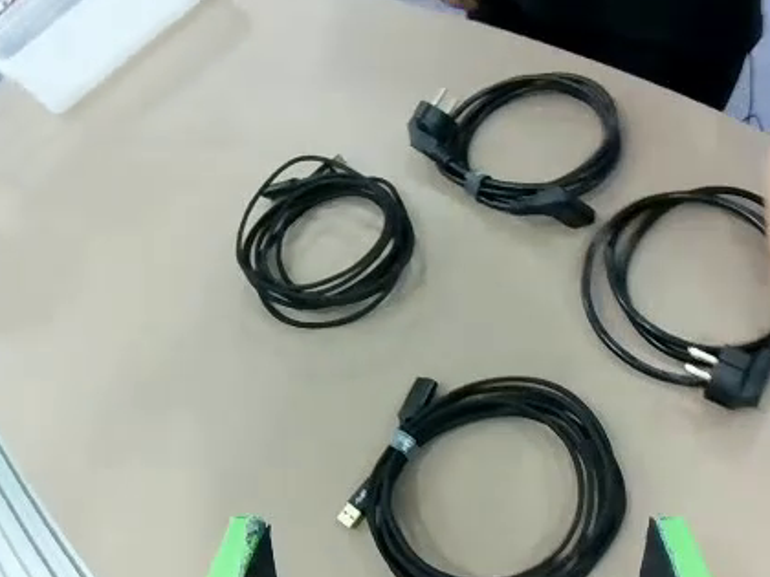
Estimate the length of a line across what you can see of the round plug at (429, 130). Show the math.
Physical size ≈ 3.9 cm
Endpoints: (408, 138), (453, 122)
Apparent size = sqrt((453 - 408)^2 + (138 - 122)^2) = 48 px
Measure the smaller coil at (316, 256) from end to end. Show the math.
Physical size ≈ 13.1 cm
Endpoints: (284, 321), (358, 173)
Apparent size = sqrt((358 - 284)^2 + (321 - 173)^2) = 165 px
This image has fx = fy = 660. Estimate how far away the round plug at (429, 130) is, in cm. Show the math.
Distance = focal length * physical size / apparent size = 660 * 3.9 / 48 = 53.6 cm
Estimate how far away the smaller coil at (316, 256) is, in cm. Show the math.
Distance = focal length * physical size / apparent size = 660 * 13.1 / 165 = 52.4 cm
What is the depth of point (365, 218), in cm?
51.9
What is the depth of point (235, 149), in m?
0.59
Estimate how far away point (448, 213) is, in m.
0.50
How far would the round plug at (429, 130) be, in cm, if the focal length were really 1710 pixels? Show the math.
Distance = focal length * physical size / apparent size = 1710 * 3.9 / 48 = 138.9 cm
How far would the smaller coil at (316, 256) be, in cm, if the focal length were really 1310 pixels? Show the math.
Distance = focal length * physical size / apparent size = 1310 * 13.1 / 165 = 104.0 cm
